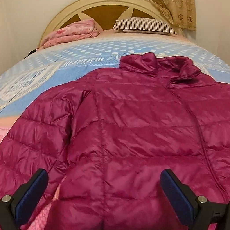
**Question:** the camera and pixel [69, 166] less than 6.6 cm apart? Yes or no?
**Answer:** no

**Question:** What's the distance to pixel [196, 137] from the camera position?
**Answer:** 16.0 cm

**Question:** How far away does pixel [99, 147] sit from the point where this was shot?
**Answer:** 14.1 cm

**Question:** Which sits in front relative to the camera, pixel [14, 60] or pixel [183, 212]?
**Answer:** pixel [183, 212]

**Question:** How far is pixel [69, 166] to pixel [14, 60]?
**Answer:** 221.1 cm

